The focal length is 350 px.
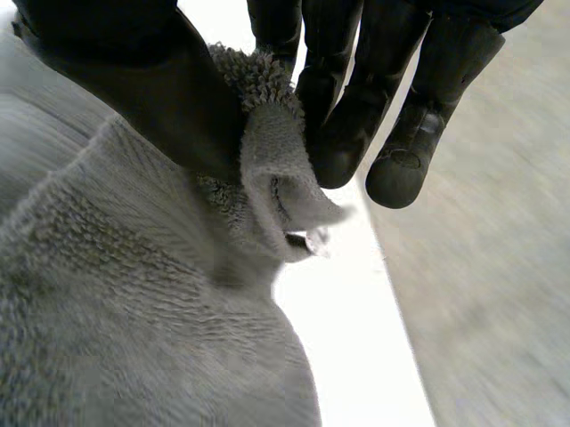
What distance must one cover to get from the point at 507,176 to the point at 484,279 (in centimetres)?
16.5

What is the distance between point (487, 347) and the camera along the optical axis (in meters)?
0.493

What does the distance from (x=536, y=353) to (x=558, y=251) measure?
0.141 metres

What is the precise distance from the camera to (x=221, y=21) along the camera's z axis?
1.527 feet

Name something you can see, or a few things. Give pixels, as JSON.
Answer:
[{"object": "towel", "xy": [267, 170]}]

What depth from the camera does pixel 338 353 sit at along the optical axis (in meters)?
0.362

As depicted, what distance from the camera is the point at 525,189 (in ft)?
1.707

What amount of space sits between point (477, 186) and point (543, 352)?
0.824 feet

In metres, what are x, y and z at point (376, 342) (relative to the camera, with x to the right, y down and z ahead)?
(0.121, 0.170, 0.449)

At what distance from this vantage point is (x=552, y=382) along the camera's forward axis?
0.443m

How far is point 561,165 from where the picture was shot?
50.2 centimetres

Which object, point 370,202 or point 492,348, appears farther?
point 370,202

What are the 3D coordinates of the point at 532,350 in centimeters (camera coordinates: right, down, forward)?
(33.4, 18.8, 46.4)

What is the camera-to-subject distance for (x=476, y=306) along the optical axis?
0.516m

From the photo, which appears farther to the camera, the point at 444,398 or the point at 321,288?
the point at 444,398

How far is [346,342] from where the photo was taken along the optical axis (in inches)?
15.09

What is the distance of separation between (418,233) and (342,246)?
0.609 feet

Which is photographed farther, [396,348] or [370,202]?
[370,202]
